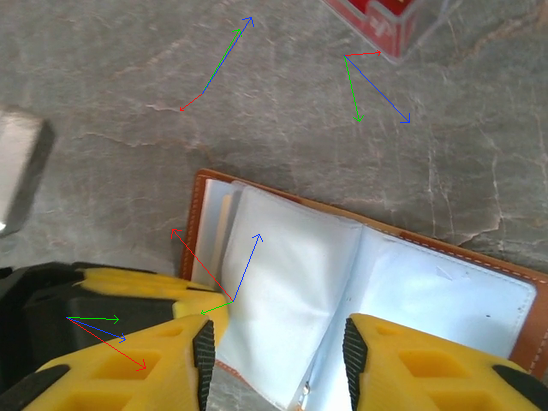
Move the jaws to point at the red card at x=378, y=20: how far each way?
Right 0.038 m, up 0.079 m
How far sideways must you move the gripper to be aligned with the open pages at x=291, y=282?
Right 0.006 m
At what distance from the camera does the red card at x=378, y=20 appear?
About 0.127 m
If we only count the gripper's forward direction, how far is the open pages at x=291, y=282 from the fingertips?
About 0.049 m
